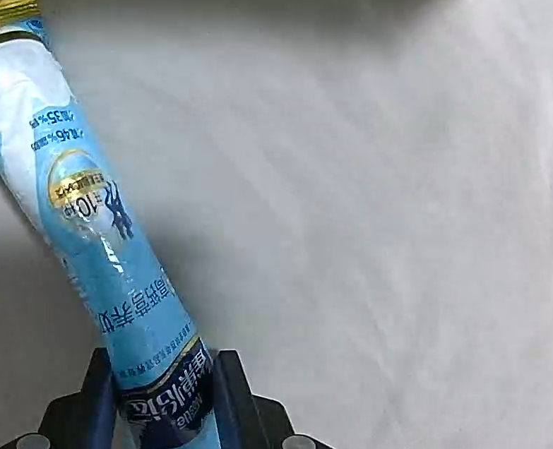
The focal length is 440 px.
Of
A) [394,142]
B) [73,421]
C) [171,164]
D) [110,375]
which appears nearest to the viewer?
[73,421]

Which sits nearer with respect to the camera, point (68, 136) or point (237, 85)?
point (68, 136)

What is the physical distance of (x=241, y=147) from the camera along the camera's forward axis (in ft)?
0.43

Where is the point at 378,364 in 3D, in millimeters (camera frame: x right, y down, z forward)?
(38, 47, 144)

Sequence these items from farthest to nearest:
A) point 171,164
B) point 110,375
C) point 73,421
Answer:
1. point 171,164
2. point 110,375
3. point 73,421

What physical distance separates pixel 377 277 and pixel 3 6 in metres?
0.15

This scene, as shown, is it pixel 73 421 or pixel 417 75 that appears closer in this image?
pixel 73 421

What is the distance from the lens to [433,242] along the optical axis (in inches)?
5.91

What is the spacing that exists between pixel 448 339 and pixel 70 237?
0.14 meters

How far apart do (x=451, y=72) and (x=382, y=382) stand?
0.392 feet

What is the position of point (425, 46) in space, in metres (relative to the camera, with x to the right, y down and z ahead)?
(0.062, -0.068, 0.154)

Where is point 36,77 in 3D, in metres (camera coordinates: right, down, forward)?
(-0.064, -0.042, 0.102)

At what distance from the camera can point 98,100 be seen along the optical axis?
11.8 cm

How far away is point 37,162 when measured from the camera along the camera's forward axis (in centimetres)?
9.9

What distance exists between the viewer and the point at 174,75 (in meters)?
0.12

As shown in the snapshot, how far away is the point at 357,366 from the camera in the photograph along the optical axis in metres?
0.14

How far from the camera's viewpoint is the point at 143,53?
0.12m

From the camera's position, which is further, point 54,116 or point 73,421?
point 54,116

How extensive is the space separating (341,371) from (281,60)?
4.07 inches

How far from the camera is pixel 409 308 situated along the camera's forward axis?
0.15m

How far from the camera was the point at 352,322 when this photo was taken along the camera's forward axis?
14.1 cm

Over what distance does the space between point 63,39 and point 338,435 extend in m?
0.16

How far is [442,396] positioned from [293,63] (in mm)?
133
